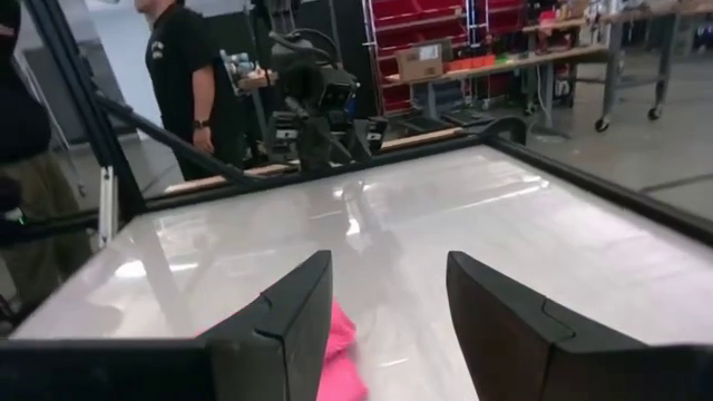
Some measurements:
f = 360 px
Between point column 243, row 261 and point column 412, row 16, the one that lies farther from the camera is point column 412, row 16.
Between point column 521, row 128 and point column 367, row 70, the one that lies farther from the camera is point column 367, row 70.
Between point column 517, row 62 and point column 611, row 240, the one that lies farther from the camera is point column 517, row 62.
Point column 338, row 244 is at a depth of 460 millimetres.
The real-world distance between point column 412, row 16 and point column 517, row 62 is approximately 1274 millimetres.
